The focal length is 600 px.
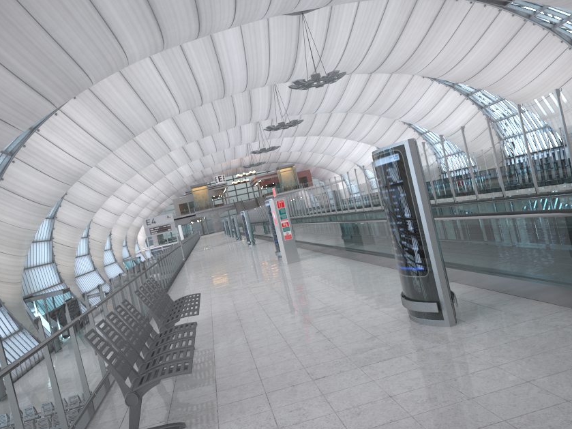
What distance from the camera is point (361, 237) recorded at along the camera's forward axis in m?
13.1

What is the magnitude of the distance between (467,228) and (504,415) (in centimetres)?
432

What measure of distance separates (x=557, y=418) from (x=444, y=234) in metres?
5.20

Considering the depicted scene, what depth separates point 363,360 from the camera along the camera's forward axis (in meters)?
5.43

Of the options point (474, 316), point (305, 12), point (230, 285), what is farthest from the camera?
point (305, 12)

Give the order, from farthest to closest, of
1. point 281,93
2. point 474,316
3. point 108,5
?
1. point 281,93
2. point 108,5
3. point 474,316

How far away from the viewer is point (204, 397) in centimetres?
546

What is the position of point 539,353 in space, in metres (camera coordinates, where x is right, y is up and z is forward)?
(1.91, -1.04, 4.50)

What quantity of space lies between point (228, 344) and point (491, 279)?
3.29m

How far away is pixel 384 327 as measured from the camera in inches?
256

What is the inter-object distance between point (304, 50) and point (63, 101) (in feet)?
65.7

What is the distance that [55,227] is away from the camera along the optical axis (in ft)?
199

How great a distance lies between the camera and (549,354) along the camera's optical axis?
174 inches

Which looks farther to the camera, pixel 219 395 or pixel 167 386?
pixel 167 386

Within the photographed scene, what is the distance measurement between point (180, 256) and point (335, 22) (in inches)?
886

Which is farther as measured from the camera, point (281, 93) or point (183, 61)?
point (281, 93)

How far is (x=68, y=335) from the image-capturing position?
595 centimetres

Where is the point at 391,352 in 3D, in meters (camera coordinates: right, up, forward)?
(0.96, -1.25, 5.48)

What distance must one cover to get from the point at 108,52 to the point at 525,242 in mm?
25533

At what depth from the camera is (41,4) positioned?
23.6m

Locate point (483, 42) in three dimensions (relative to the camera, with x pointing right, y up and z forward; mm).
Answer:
(15313, 13303, 46247)

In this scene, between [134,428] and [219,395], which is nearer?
[134,428]

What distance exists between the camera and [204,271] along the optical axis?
21.3m
